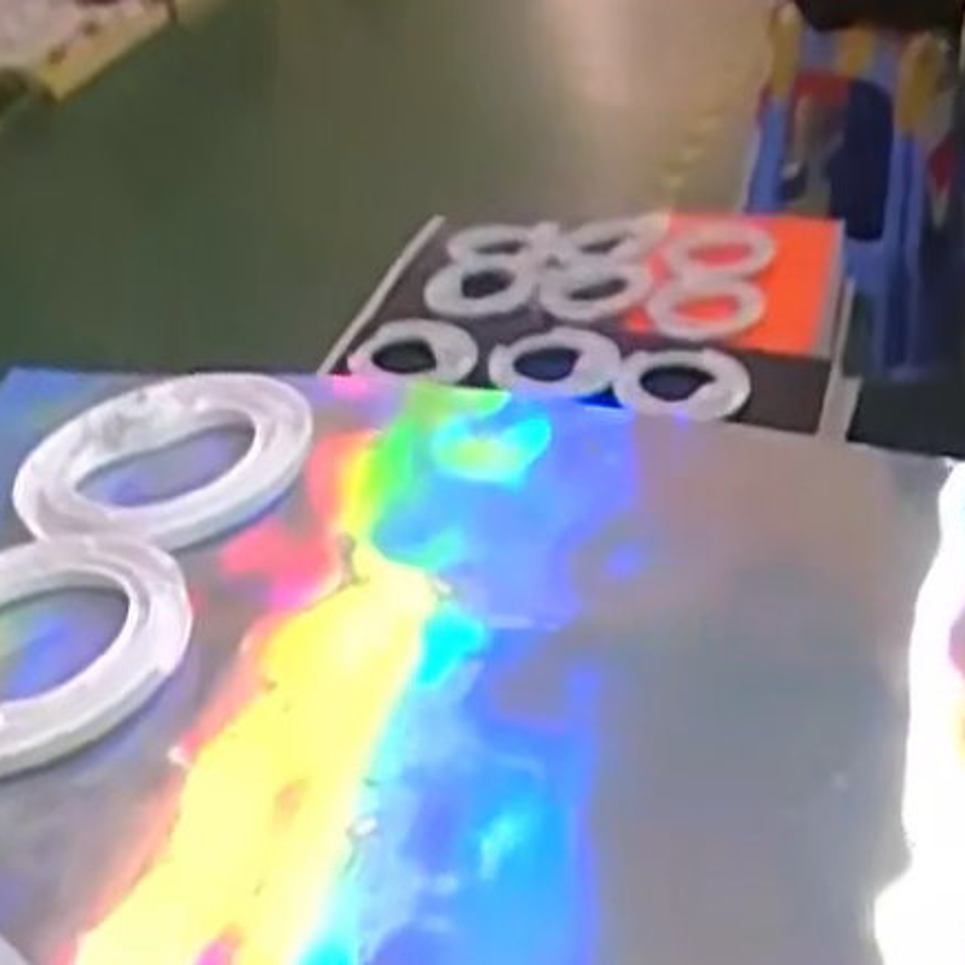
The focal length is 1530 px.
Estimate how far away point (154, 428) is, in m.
0.677
